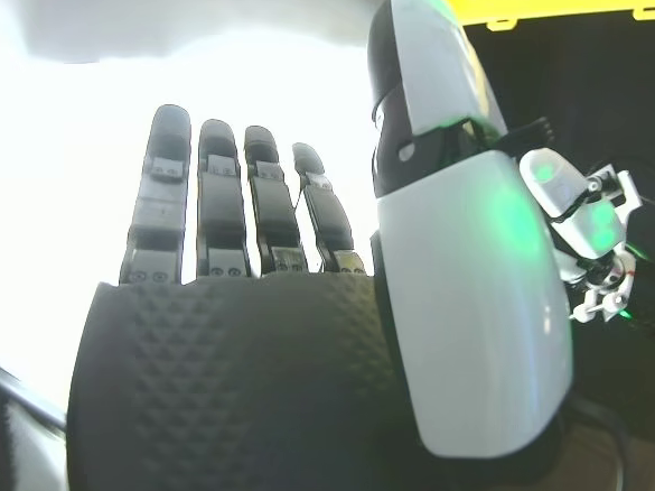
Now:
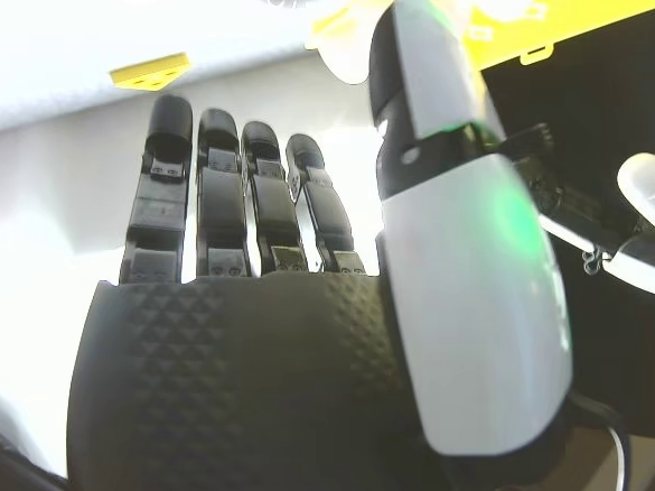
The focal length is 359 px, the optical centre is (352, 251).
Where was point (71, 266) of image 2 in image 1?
[11, 64]
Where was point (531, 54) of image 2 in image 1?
[499, 22]
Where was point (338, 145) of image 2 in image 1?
[311, 54]
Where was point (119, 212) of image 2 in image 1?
[80, 29]
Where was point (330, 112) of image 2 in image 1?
[312, 20]
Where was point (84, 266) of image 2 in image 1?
[26, 69]
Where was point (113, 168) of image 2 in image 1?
out of view
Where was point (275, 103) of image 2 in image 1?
out of view
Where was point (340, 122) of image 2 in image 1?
[318, 34]
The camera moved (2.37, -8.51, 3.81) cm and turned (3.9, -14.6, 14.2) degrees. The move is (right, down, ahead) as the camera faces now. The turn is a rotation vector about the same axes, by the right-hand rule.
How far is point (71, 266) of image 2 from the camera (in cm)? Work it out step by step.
Match in image 1: (11, 64)
Lens distortion: too large to triangulate
Depth ≈ 31.9 cm
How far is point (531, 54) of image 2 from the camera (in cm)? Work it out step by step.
Match in image 1: (499, 22)
Lens distortion: too large to triangulate
Depth ≈ 28.3 cm
